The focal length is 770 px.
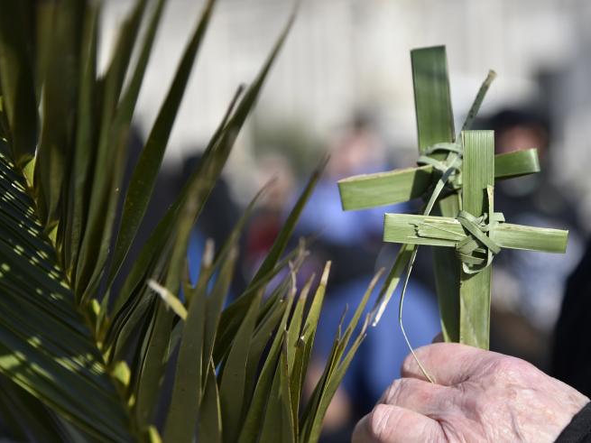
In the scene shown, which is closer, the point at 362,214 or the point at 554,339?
the point at 554,339

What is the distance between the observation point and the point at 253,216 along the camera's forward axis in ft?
18.6

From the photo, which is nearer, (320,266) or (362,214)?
(320,266)

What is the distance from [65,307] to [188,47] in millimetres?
313

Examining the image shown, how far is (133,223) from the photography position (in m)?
0.84

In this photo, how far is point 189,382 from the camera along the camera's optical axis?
0.80 meters

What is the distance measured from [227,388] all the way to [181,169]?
3758 mm

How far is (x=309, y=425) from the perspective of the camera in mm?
901

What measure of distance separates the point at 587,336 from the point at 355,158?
11.6ft

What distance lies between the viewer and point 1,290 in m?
0.81

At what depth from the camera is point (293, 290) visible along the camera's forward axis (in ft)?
2.64

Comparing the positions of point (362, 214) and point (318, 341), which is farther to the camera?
point (362, 214)

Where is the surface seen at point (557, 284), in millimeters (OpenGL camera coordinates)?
(1237, -299, -3620)

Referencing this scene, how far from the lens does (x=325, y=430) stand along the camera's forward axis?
113 inches

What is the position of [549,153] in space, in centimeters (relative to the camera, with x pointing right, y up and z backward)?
(139, 37, -420)

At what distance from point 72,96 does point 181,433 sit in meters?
0.37

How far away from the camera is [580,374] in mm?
1428

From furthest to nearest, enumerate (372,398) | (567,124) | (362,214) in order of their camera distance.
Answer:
(567,124), (362,214), (372,398)

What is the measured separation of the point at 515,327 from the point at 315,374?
1.00 metres

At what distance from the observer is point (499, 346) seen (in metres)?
3.49

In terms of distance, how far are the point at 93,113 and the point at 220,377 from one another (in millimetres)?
338

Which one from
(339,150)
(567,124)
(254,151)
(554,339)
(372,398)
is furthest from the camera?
(254,151)

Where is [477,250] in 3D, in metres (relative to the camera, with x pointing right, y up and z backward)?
(0.22, -0.03, -0.92)
